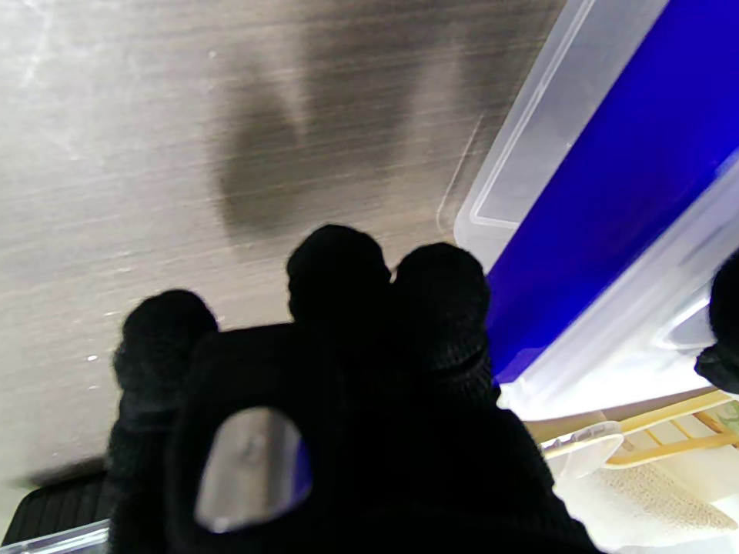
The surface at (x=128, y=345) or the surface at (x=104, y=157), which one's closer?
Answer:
The surface at (x=128, y=345).
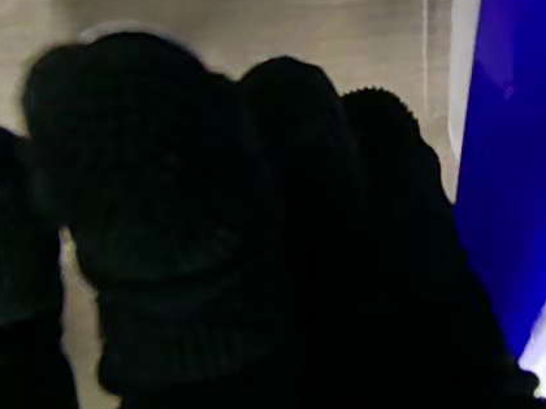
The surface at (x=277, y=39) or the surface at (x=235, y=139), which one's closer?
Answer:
The surface at (x=235, y=139).
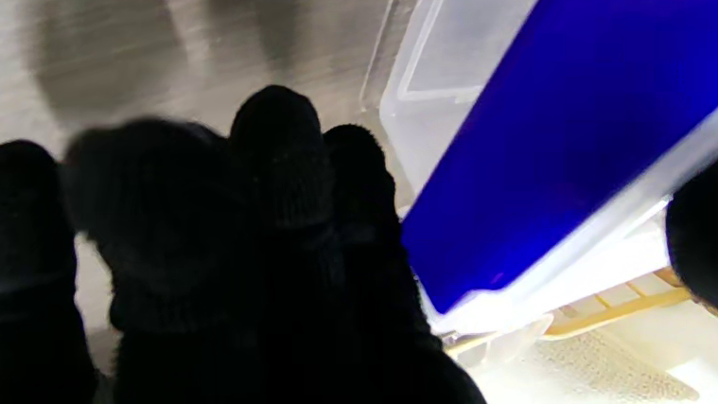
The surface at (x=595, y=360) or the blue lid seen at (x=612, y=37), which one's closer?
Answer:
The blue lid seen at (x=612, y=37).
